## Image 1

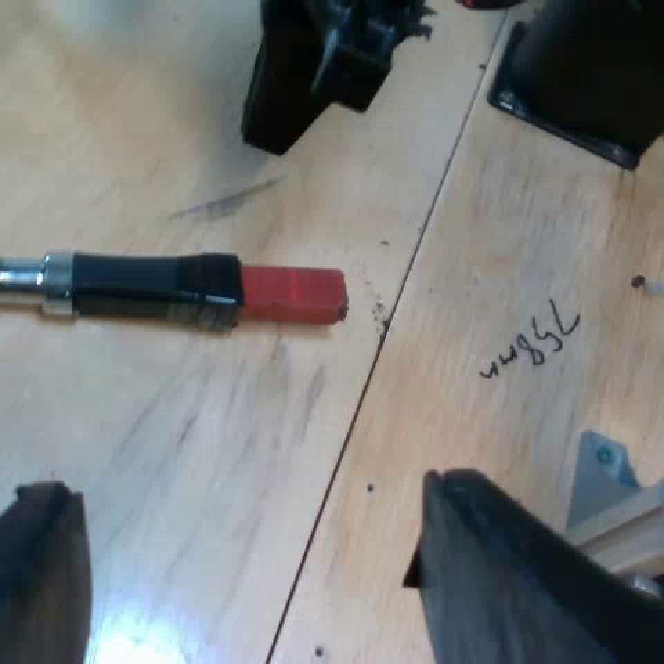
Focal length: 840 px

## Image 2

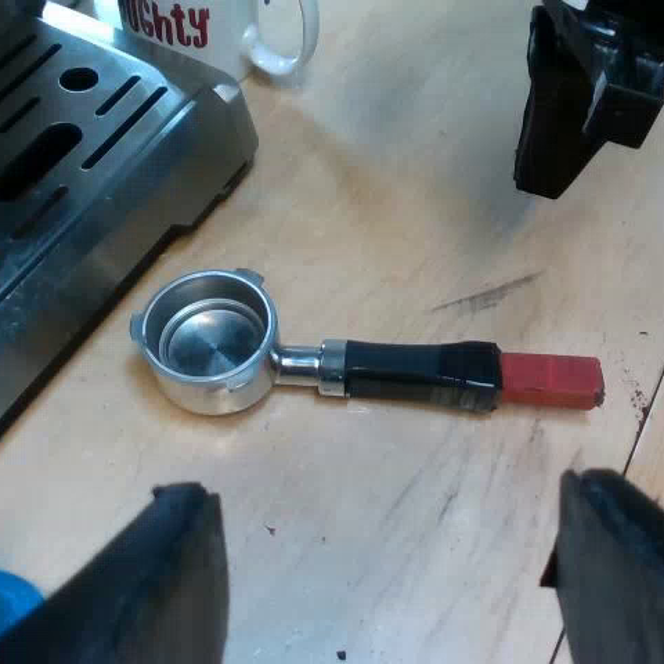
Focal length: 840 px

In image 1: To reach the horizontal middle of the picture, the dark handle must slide right.
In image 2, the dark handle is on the right.
